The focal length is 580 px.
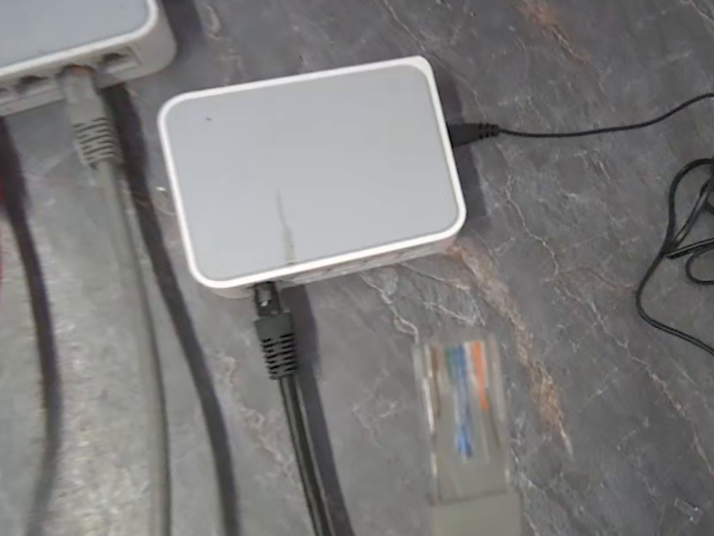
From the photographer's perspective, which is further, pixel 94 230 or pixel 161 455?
pixel 94 230

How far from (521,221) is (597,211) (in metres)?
0.036

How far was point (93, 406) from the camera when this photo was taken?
0.239 metres

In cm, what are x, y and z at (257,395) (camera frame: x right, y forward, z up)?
(-3.7, 23.8, -4.8)

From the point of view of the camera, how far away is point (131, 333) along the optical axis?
0.244 metres

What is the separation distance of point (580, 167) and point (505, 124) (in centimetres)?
3.8

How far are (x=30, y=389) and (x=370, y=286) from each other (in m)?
0.130

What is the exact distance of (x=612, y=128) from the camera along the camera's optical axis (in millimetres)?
241

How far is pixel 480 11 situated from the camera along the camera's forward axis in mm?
269

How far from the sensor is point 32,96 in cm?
25.7

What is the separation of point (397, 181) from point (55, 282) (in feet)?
0.441

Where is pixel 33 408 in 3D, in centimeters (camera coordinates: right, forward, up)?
(-11.6, 24.0, -5.0)

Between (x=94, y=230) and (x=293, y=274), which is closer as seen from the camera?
(x=293, y=274)

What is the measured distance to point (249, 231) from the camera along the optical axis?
0.228 metres

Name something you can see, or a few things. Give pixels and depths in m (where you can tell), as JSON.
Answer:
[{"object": "flat-lying white rectangular plastic switch", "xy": [312, 170], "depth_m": 0.232}, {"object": "clear plastic plug", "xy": [461, 418]}]

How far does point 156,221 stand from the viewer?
25.3 cm

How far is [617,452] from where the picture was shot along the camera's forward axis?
22.7 centimetres
